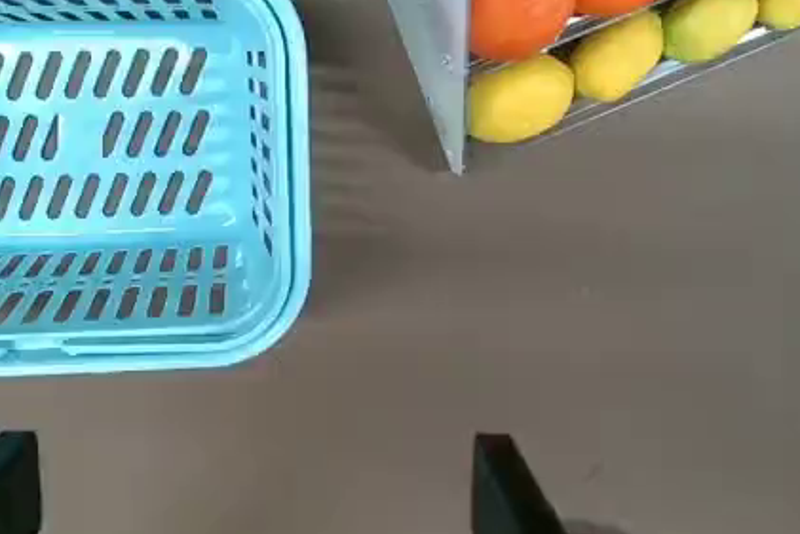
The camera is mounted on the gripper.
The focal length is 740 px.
Left or right of the claw is the basket at <0, 356>?
Left.

Give me the range from the camera to the basket at <0, 356>.
420 mm.

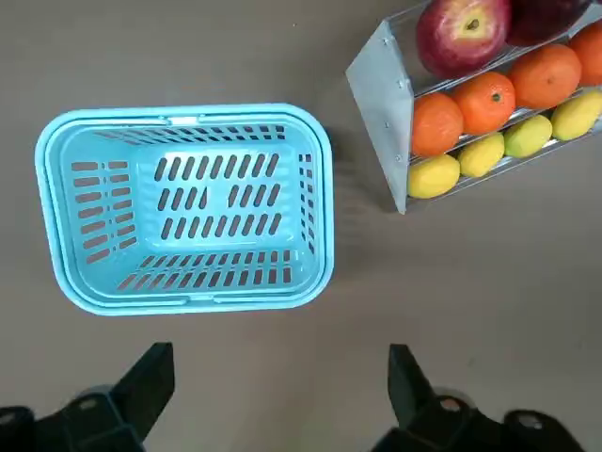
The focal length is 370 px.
Left or right of the claw is the white stand at <380, 122>?
Right.

Give me the range from the camera to the white stand at <380, 122>.
493 mm.

